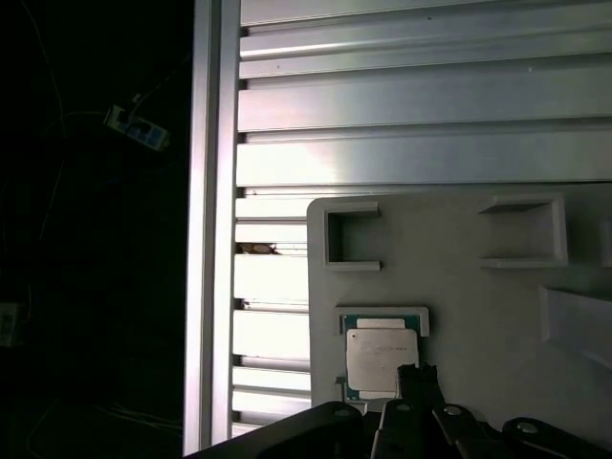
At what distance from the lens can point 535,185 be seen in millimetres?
229

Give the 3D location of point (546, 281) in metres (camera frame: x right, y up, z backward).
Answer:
(0.141, -0.026, -0.219)

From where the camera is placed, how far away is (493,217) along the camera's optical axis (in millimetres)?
227

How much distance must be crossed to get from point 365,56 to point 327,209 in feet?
0.38

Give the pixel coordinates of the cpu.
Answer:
[382, 361]

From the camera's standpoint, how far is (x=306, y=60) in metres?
0.26

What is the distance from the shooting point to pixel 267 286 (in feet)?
0.86

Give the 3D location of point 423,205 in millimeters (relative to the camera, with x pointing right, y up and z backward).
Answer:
(74, 20, -236)

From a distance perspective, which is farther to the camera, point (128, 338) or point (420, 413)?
point (128, 338)

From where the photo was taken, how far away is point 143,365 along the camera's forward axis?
1.12 meters

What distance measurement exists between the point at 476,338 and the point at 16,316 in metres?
1.48

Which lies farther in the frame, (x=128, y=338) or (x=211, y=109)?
(x=128, y=338)

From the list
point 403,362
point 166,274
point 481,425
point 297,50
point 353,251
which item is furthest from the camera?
point 166,274

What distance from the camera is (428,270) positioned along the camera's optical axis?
0.763 feet

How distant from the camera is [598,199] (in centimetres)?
21.4

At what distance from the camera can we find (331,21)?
0.853ft

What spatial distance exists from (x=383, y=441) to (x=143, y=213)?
3.859 ft

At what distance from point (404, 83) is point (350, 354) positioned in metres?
0.18
